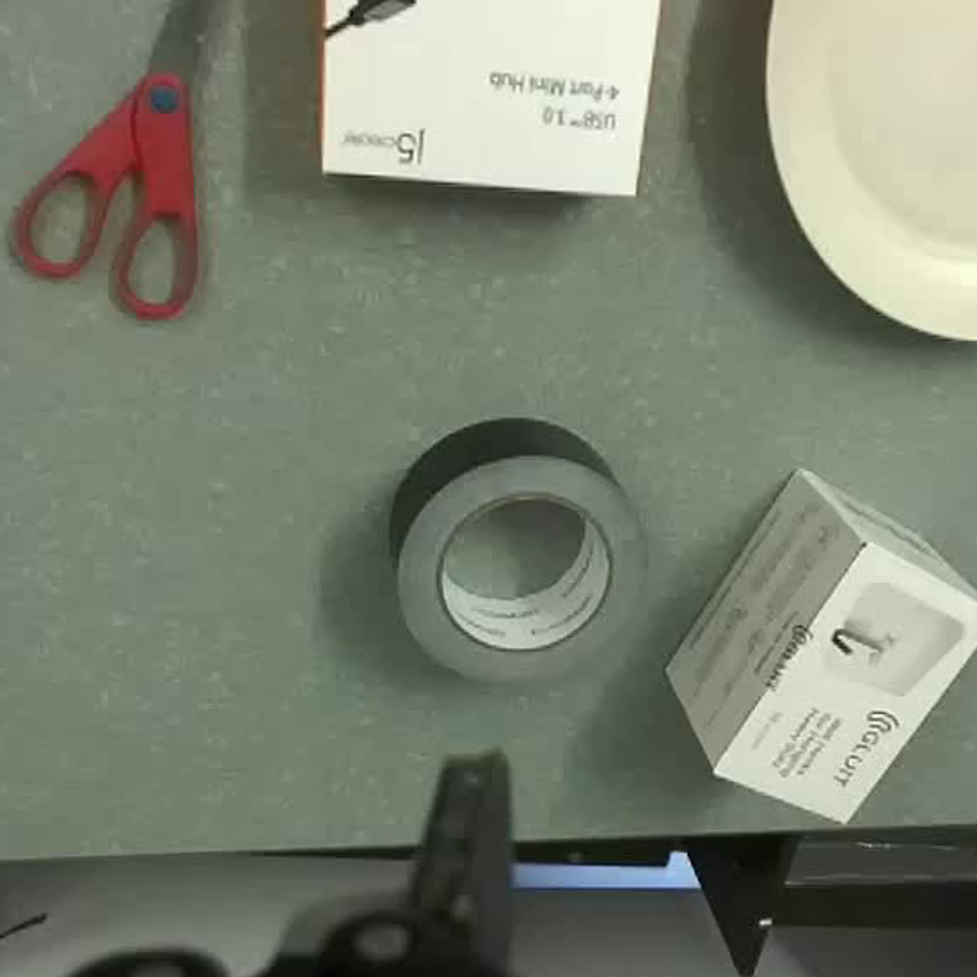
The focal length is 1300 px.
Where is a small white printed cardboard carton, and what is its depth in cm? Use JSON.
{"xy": [834, 656], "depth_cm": 59.2}
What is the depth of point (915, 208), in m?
0.593
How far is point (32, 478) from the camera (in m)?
0.582
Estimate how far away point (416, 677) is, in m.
0.673
